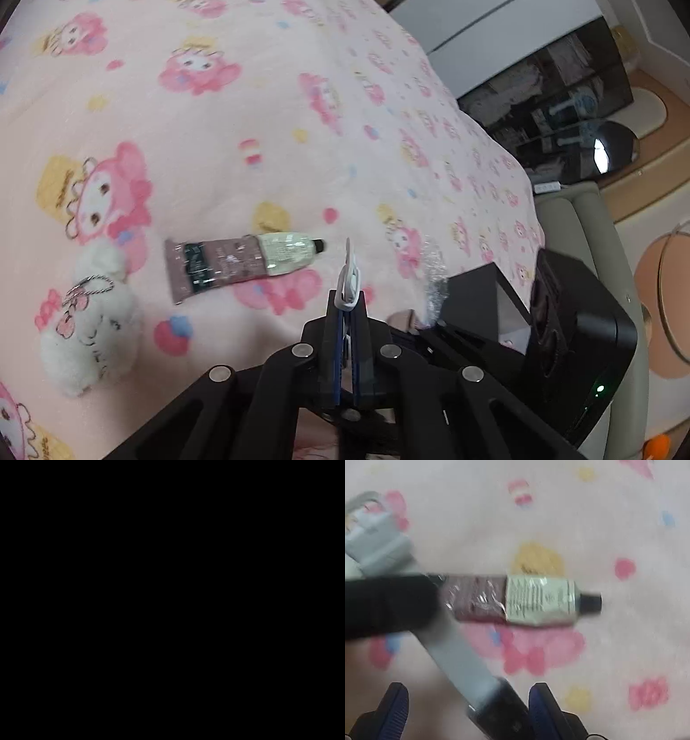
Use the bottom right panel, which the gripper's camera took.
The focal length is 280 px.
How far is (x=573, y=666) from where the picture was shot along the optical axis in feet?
0.580

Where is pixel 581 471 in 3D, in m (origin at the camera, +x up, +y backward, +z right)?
(0.116, -0.229, 0.062)

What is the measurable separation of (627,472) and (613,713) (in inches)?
8.16

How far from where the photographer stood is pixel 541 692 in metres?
0.105

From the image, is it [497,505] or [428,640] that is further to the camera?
[497,505]

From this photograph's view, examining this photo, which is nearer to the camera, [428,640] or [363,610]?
[363,610]

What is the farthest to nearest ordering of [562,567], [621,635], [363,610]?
[562,567]
[621,635]
[363,610]

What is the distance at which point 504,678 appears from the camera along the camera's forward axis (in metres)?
0.175

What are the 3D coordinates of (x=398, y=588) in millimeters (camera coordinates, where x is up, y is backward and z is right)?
(4, -78, -36)

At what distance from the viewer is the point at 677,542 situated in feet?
0.705

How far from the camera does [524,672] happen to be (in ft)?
0.577

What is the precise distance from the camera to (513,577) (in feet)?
0.663

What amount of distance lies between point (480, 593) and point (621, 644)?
0.105 meters

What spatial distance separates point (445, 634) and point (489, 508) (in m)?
0.153

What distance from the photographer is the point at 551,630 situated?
0.188m

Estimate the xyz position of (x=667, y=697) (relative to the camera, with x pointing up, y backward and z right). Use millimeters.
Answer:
(-65, -166, 109)

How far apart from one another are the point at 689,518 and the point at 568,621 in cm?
17.1

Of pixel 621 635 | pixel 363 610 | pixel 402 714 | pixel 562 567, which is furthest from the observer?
pixel 562 567

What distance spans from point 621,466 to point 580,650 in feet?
0.579

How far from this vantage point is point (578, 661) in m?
0.178

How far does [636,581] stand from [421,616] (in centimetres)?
17.0

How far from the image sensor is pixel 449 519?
0.724 ft

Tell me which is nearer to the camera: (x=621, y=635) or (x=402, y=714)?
(x=402, y=714)
